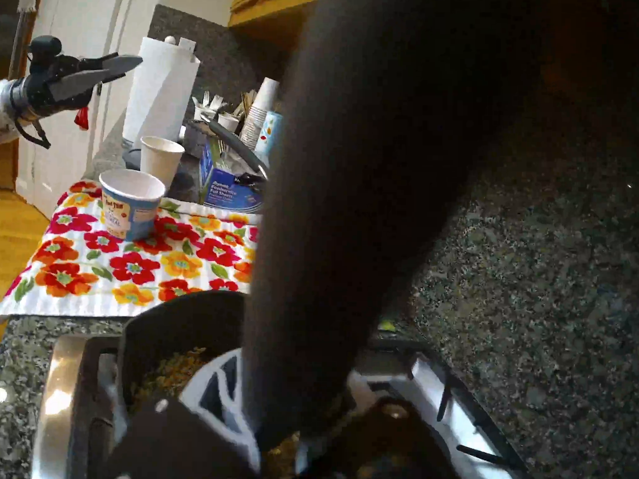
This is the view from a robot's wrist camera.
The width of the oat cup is 8.7 centimeters.
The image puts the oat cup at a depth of 41.3 centimeters.
